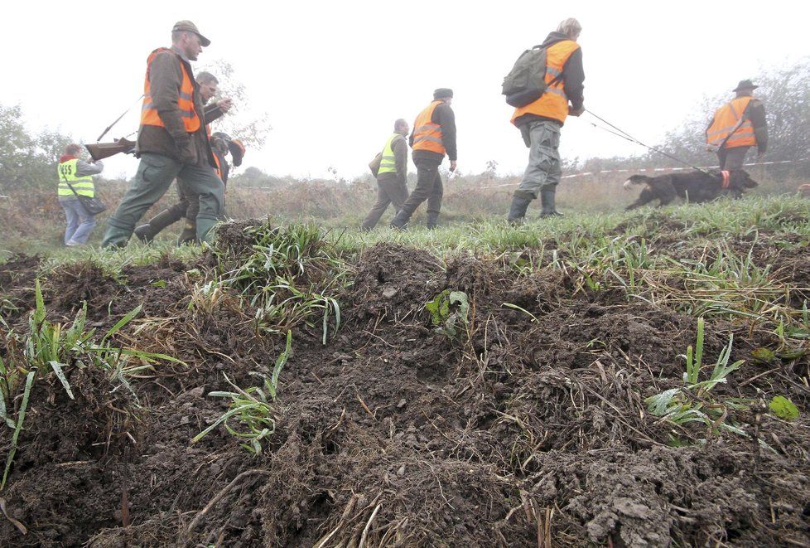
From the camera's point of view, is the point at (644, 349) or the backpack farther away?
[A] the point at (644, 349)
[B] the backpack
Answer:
[B] the backpack
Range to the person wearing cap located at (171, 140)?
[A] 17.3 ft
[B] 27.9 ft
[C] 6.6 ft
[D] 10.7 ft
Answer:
[D] 10.7 ft
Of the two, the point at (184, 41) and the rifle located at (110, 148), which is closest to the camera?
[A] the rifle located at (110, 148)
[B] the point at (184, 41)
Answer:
[B] the point at (184, 41)
